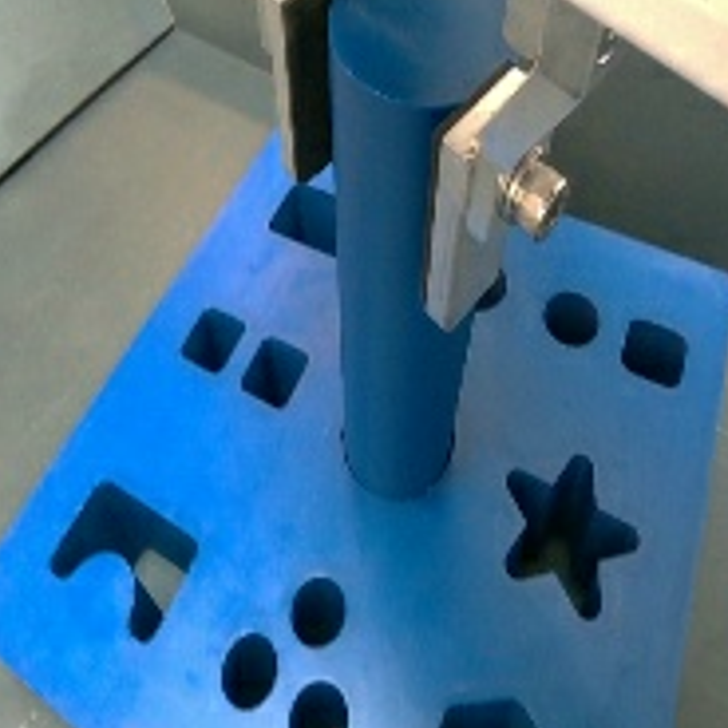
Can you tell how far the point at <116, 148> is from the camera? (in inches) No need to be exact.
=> 16
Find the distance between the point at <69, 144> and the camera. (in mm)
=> 424
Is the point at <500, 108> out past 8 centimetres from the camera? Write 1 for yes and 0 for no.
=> 1
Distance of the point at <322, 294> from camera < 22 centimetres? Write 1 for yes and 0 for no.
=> 0
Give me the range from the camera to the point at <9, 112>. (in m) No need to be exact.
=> 0.42
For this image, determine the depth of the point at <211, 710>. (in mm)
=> 200
